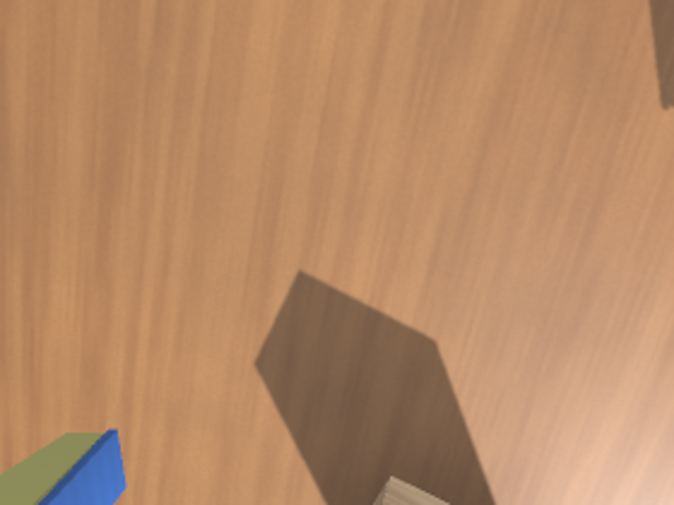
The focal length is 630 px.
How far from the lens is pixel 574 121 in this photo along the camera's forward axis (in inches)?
4.09

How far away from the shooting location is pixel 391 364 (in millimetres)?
132

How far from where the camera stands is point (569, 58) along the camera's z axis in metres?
0.10

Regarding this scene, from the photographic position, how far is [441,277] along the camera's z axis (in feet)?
0.40

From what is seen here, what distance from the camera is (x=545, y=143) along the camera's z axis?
0.11 meters

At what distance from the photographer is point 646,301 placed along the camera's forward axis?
0.11 meters

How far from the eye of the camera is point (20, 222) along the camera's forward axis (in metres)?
0.14

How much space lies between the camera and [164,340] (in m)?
0.14

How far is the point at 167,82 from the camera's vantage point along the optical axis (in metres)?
0.12
